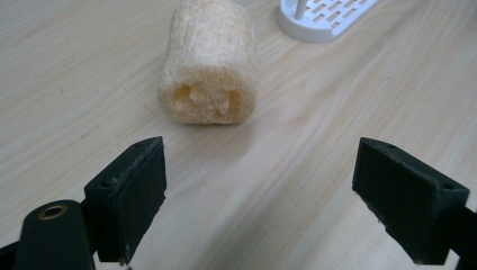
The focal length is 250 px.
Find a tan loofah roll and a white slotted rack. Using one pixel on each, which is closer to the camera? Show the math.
Tan loofah roll: at (206, 92), depth: about 14.5 cm
White slotted rack: at (313, 19), depth: about 24.3 cm
Compare the depths: 14.5 < 24.3
Closer to the camera: tan loofah roll
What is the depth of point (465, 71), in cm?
21.3
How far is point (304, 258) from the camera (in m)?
0.139
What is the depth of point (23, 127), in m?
0.182
